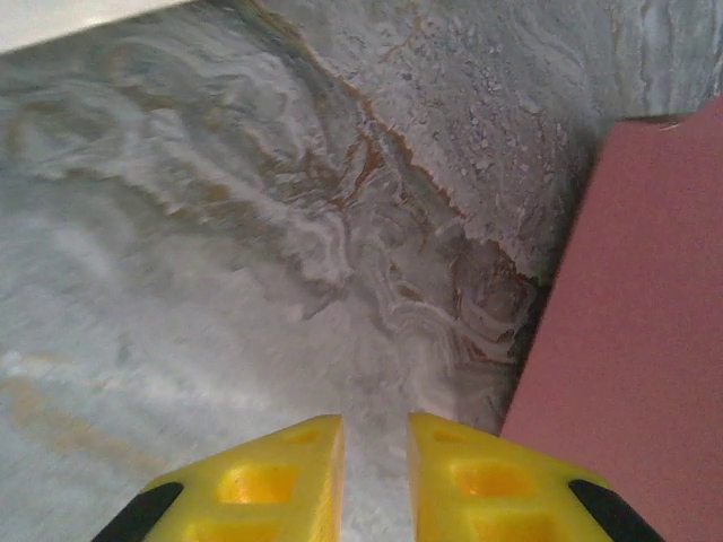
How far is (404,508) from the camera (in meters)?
0.21

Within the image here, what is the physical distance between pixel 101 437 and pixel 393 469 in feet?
0.40

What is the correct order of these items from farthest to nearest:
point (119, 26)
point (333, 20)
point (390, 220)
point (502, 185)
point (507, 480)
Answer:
point (502, 185)
point (390, 220)
point (333, 20)
point (119, 26)
point (507, 480)

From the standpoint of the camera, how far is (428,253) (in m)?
0.17

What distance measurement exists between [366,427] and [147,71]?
5.76 inches

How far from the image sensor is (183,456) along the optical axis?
146 millimetres

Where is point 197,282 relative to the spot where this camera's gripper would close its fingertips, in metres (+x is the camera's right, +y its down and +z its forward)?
(-0.051, -0.032, 0.037)

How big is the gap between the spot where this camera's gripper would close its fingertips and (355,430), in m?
0.09

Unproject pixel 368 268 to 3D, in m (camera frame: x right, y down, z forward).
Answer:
(0.001, -0.001, 0.158)

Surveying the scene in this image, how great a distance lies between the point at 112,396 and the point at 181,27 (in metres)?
0.10

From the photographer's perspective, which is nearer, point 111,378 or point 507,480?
point 507,480

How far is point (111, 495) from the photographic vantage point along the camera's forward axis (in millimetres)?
138

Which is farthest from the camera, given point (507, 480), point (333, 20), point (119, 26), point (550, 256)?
point (550, 256)

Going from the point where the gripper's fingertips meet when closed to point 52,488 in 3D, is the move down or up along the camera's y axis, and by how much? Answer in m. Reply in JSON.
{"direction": "down", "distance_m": 0.029}

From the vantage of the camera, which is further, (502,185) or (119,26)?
(502,185)

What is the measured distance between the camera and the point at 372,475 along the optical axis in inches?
7.65

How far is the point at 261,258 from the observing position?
0.14 meters

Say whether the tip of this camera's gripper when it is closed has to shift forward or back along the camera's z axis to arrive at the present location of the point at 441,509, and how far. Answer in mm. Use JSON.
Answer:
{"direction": "back", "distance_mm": 36}

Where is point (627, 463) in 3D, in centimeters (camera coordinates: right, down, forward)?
(9.3, 6.9, 15.7)

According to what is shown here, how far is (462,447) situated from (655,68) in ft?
0.68

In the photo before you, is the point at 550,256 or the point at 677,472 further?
the point at 550,256

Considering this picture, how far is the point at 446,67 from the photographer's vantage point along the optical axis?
146 mm

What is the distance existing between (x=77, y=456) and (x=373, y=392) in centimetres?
10.1

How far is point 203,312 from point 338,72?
82mm

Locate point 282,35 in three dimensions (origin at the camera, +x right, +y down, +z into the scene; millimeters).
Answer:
(-23, -64, 119)

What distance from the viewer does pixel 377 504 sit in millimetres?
203

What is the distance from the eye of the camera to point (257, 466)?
70 millimetres
